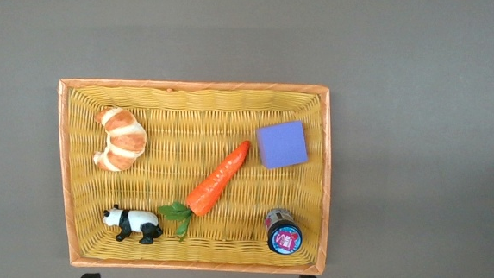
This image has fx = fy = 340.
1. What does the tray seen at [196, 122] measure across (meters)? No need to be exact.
0.28 meters
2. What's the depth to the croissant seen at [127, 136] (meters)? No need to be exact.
0.50 meters
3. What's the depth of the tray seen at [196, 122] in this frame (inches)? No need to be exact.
21 inches
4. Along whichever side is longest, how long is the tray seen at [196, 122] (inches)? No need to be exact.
15 inches
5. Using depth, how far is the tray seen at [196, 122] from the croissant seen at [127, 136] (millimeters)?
112 millimeters
